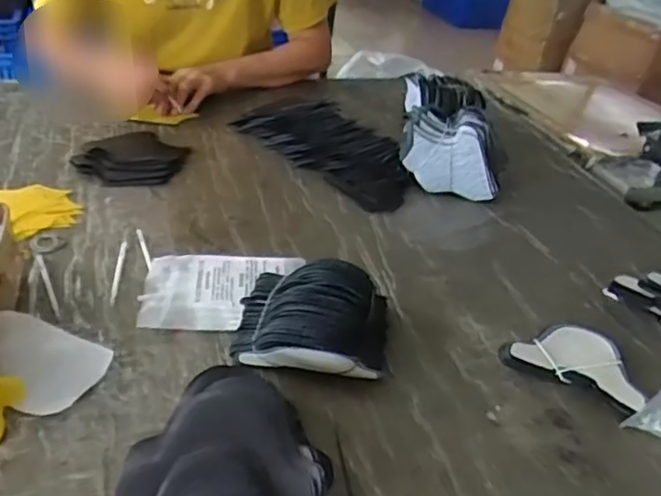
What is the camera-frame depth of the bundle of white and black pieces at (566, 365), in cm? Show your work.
Edges: (501, 345), (646, 401)
Actual span across the view: about 15.9 cm
Span in pixels = sqrt((646 - 501)^2 + (401 - 345)^2) = 155 px
Focal length: about 620 px
Depth = focal length * actual span / span in pixels = 620 * 15.9 / 155 = 63.6 cm
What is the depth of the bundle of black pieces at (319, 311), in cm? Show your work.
Edges: (237, 330), (387, 330)
Actual span across the view: about 14.0 cm
Span in pixels = 387 - 237 = 150 px
Depth = focal length * actual span / span in pixels = 620 * 14.0 / 150 = 57.9 cm
